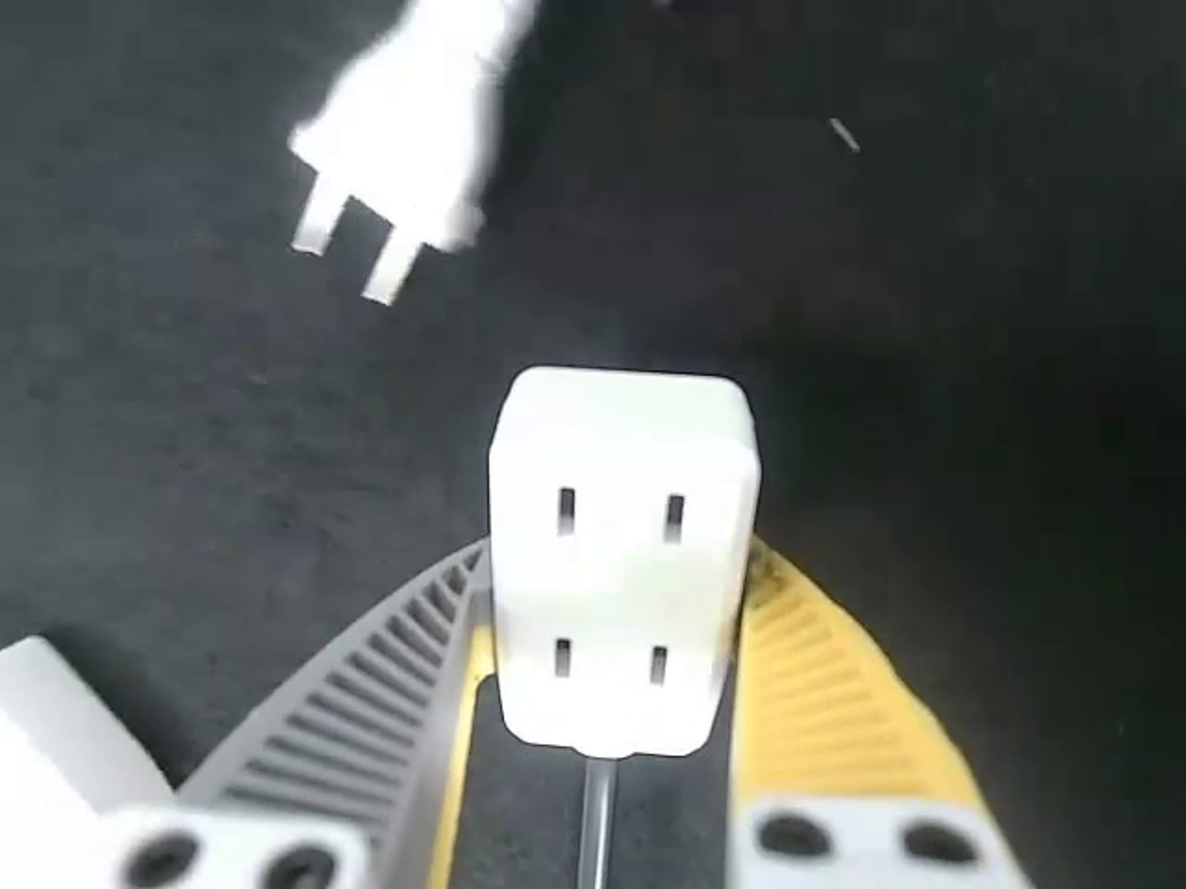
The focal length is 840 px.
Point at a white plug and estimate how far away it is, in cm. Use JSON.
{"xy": [623, 473], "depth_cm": 9.1}
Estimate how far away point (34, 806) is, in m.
0.16
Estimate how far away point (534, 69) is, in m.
0.13
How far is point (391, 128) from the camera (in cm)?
12.4
